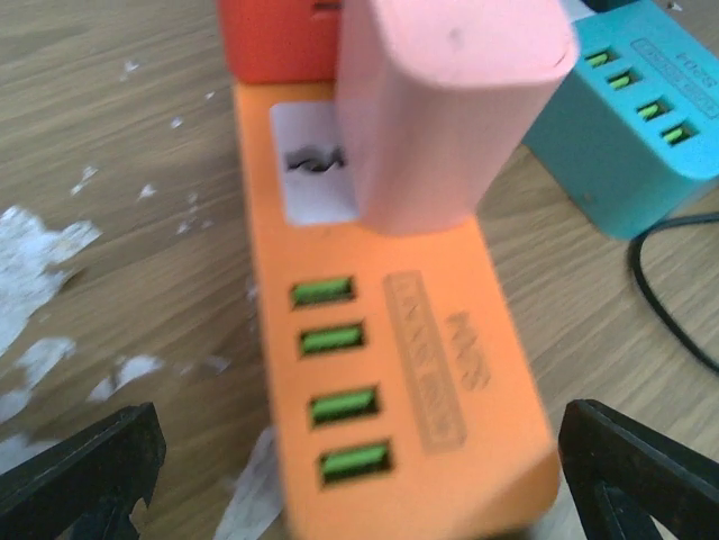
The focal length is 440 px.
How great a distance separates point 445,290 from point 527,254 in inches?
2.20

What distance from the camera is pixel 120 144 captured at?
130 mm

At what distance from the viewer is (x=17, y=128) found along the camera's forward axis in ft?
0.42

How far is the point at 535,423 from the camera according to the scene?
0.259ft

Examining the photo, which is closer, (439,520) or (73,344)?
(439,520)

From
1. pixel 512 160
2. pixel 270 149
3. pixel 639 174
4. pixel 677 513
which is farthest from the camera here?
pixel 512 160

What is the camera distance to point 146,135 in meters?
0.13

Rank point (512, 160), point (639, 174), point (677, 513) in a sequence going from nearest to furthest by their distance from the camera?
point (677, 513) < point (639, 174) < point (512, 160)

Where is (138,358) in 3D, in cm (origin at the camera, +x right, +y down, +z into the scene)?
(-5.3, 2.0, 10.5)

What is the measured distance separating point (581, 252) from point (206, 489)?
0.12 metres

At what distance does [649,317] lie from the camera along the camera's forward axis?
0.419 ft

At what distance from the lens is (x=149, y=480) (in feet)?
0.30

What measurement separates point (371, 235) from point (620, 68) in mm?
96

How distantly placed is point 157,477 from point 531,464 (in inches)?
3.04

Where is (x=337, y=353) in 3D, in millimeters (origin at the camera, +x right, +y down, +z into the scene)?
(-4, 14, 80)

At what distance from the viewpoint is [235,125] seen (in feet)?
0.45

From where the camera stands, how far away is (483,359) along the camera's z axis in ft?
0.27

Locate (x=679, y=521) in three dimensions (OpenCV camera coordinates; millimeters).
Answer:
(46, 35, 62)

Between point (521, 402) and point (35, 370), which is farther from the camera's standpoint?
point (35, 370)

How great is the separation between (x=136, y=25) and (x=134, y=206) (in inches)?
2.96

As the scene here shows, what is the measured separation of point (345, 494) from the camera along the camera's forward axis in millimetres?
70
